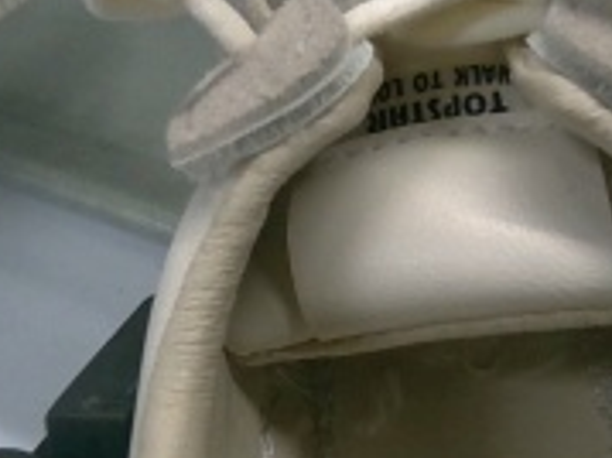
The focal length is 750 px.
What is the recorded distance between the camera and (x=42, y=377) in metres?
0.191

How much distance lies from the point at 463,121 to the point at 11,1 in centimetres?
14.3

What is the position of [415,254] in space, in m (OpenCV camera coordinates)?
(0.011, 0.003, 0.074)

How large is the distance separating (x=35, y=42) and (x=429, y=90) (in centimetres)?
22.7

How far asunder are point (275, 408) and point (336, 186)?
2.7 cm

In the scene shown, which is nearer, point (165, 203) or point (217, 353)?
point (217, 353)

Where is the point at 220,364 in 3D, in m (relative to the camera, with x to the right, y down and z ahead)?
(-0.008, 0.014, 0.075)

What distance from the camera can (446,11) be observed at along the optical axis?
78 mm

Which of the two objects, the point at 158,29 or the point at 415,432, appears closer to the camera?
the point at 415,432

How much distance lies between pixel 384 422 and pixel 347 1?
0.162 feet

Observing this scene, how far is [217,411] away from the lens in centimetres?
7.4

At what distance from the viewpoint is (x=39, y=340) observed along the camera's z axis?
198mm

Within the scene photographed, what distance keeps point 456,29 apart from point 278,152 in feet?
0.074

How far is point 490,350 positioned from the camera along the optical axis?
90mm

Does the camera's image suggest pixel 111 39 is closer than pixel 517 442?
No

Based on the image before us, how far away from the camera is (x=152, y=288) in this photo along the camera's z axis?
0.203 m

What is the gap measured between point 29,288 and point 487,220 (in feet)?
0.540

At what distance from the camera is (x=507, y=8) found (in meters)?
0.076

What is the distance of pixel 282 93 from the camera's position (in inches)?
2.94

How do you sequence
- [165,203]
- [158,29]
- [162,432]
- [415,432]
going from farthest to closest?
[158,29] > [165,203] > [415,432] > [162,432]

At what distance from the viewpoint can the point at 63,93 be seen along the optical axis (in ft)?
0.838

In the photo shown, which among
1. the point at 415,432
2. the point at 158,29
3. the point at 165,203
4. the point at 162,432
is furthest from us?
the point at 158,29

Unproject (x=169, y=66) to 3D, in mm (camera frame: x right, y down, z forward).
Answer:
(-44, -53, 258)
